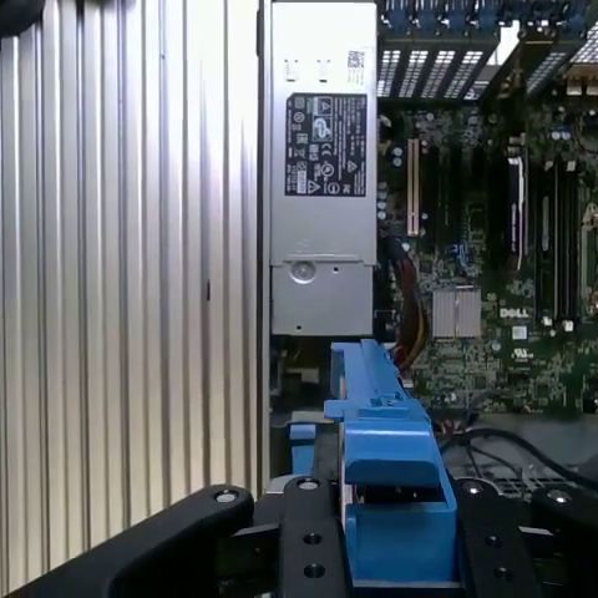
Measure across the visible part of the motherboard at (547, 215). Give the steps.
True span ≈ 29.0 cm
Endpoints: (544, 104), (553, 413)
Span in the image = sqrt((553 - 544)^2 + (413 - 104)^2) = 309 px
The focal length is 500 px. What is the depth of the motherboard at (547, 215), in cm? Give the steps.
Distance = focal length * true span / span in the image = 500 * 29.0 / 309 = 46.9 cm
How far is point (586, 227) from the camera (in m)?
0.456
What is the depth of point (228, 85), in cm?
48.5
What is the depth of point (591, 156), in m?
0.455
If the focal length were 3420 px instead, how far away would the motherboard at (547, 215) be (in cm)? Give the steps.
Distance = focal length * true span / span in the image = 3420 * 29.0 / 309 = 321.0 cm
